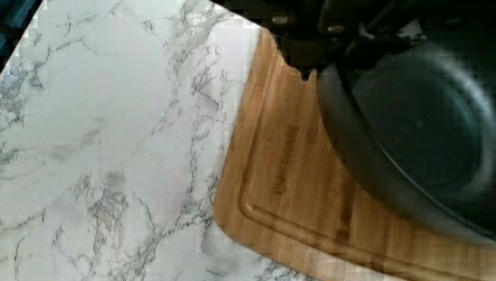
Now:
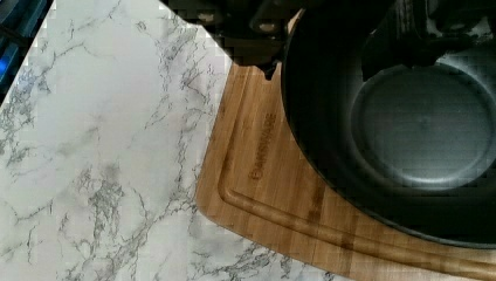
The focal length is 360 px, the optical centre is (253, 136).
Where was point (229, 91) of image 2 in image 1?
[249, 100]
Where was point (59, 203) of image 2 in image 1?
[52, 212]
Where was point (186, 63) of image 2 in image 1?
[197, 68]
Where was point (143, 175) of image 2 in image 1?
[150, 184]
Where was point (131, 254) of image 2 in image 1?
[137, 272]
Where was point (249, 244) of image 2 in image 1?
[268, 263]
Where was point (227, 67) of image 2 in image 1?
[242, 73]
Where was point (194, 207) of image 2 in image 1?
[208, 222]
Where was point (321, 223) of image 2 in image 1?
[349, 242]
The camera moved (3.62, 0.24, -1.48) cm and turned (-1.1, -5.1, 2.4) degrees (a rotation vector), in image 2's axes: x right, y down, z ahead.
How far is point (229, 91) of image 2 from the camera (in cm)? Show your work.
Match in image 1: (249, 100)
Lens distortion: small
With the camera's turn undone = (249, 100) rotated by (1.1, 5.1, -2.4) degrees = (279, 92)
Parallax in x = 279 - 229 = 50 px
Pixels from centre = 279 - 253 = 26 px
Depth = (focal length * move right - pixels from centre * move ahead) / parallax = (360 * 3.62 - 26 * (-1.48)) / 50 = (1303.2 - (-38.48)) / 50 = 1341.68 / 50 = 26.8 cm
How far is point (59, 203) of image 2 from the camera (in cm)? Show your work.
Match in image 1: (52, 212)
Lens distortion: small
With the camera's turn undone = (52, 212) rotated by (1.1, 5.1, -2.4) degrees = (96, 209)
Parallax in x = 96 - 59 = 37 px
Pixels from centre = 96 - 253 = -157 px
Depth = (focal length * move right - pixels from centre * move ahead) / parallax = (360 * 3.62 - (-157) * (-1.48)) / 37 = (1303.2 - 232.36) / 37 = 1070.84 / 37 = 28.9 cm
